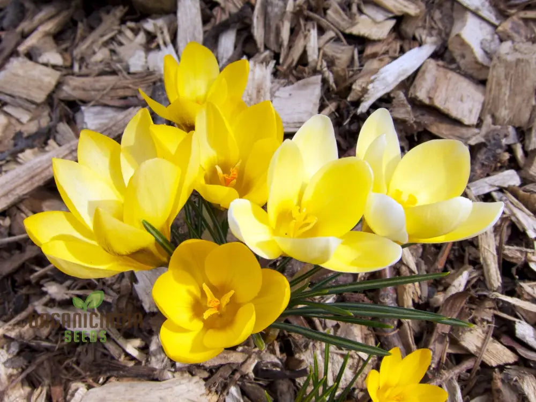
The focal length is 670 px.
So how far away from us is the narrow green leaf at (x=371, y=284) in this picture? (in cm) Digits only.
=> 26.6
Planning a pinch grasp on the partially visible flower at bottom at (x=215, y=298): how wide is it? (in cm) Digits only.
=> 4.6
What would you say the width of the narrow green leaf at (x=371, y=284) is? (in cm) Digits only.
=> 0.3
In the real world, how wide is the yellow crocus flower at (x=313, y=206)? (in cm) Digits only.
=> 5.2
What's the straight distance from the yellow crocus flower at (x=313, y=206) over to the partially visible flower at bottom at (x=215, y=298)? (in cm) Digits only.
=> 4.9
